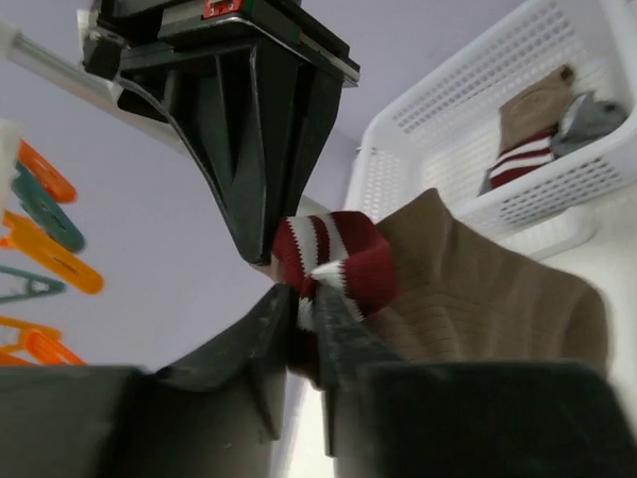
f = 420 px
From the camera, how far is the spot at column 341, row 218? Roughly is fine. 17 centimetres.
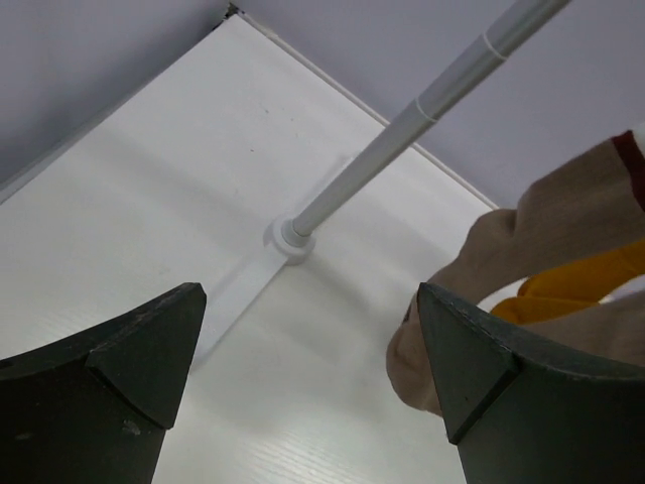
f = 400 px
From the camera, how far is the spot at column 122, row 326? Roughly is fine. 10 centimetres.
